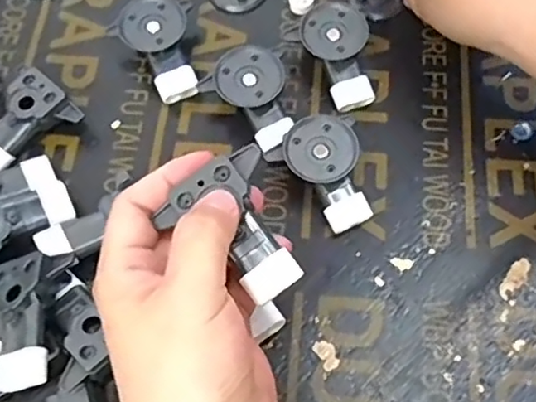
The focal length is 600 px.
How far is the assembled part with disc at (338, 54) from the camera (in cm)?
39.1
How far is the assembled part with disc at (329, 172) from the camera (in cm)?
35.8
